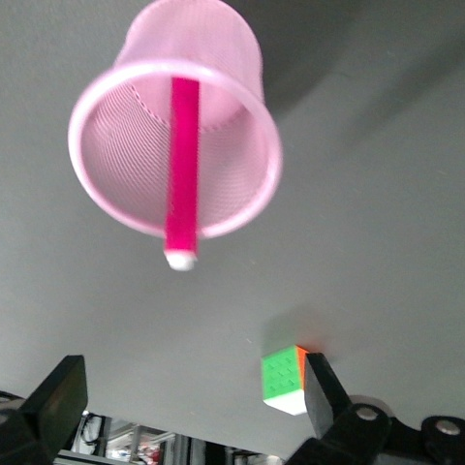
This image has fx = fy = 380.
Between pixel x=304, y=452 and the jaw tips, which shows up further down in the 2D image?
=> Pixel x=304, y=452 is further down in the 2D image.
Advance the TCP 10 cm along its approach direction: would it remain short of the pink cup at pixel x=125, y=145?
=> nope
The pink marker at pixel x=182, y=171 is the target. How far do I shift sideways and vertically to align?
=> Just 0.6 cm to the left and 9.0 cm up.
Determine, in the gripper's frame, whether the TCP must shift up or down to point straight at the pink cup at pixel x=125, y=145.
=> To aim directly at the pink cup at pixel x=125, y=145, the end effector must shift, in its own frame, up.
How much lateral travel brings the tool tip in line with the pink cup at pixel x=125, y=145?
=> I'd say 4.0 cm to the left.
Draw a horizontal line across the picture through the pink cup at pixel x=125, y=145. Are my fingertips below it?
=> Yep.
